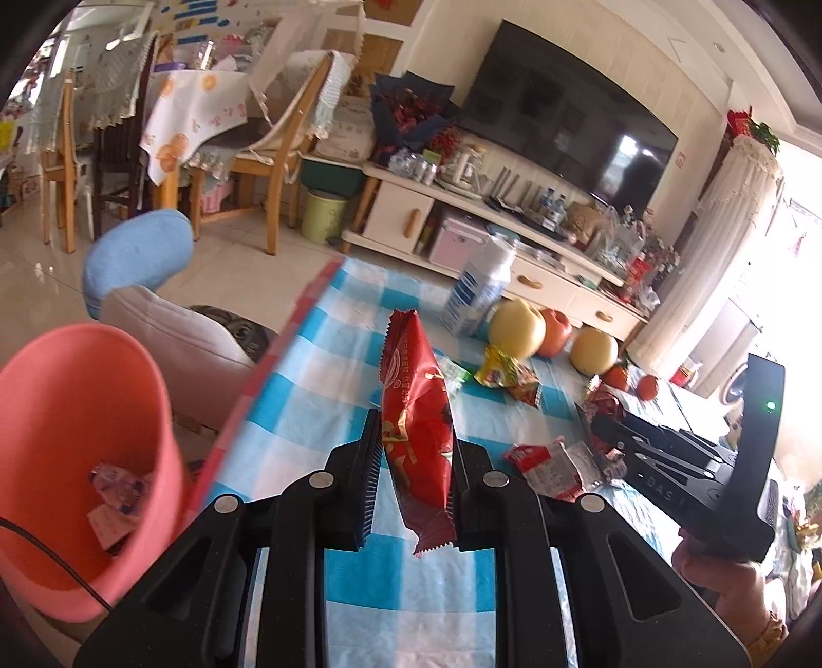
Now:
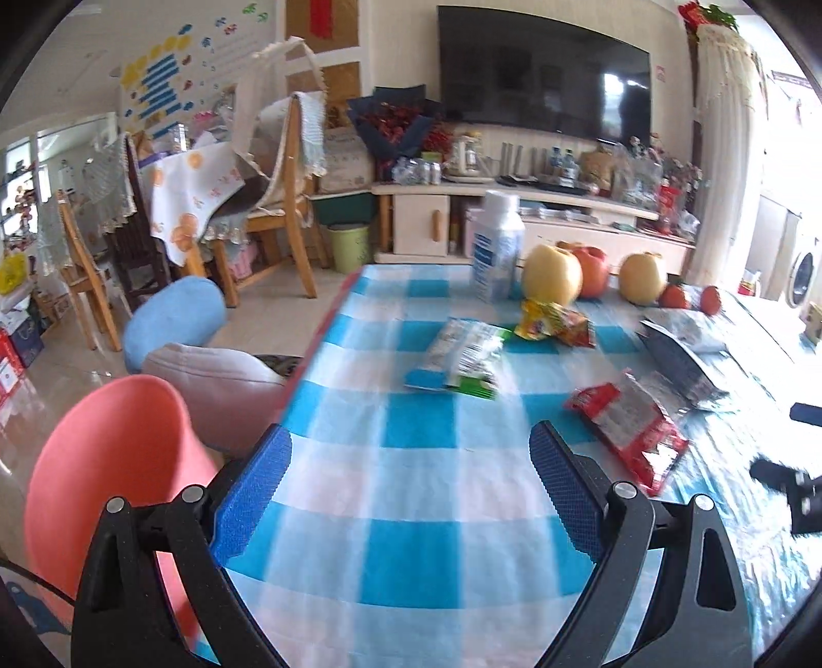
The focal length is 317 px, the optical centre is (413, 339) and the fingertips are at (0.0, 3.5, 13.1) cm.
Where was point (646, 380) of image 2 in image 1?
[573, 448]
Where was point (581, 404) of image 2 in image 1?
[516, 458]
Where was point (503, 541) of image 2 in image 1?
[436, 560]
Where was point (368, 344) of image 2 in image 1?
[339, 348]
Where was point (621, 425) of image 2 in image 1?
[545, 484]
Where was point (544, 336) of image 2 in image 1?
[498, 386]
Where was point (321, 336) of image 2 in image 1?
[295, 326]
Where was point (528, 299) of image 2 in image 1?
[492, 345]
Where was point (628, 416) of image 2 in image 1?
[552, 478]
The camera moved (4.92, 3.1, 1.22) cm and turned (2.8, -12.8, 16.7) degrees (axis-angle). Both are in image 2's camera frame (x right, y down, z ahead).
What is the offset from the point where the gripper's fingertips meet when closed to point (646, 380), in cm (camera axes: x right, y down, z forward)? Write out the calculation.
Same point in image 1: (573, 448)
Lens distortion: too large to triangulate
Estimated depth ≈ 24.7 cm
Right of the camera ≈ 22.9 cm
Down from the camera ≈ 4.0 cm
Offset = (right, down, depth) - fingertips = (22.9, 4.0, 24.7) - (0.0, 3.5, 13.1) = (22.9, 0.5, 11.6) cm
Would closing now pinch that exact spot? no
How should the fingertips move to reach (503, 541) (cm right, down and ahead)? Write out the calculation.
Same point in image 1: (436, 560)
Lens distortion: too large to triangulate
Estimated depth ≈ 15.4 cm
Right of the camera ≈ 5.3 cm
Down from the camera ≈ 11.9 cm
Offset = (right, down, depth) - fingertips = (5.3, 11.9, 15.4) - (0.0, 3.5, 13.1) = (5.3, 8.4, 2.3) cm
Would closing now pinch that exact spot? no
